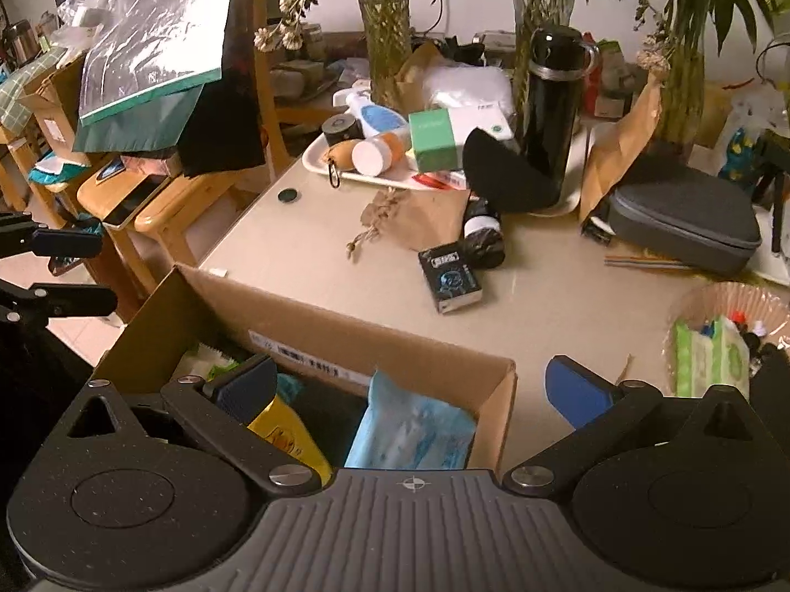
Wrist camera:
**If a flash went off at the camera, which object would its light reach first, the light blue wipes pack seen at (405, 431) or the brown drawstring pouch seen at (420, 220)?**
The light blue wipes pack.

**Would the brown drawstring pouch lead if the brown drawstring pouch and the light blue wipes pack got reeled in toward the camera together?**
No.

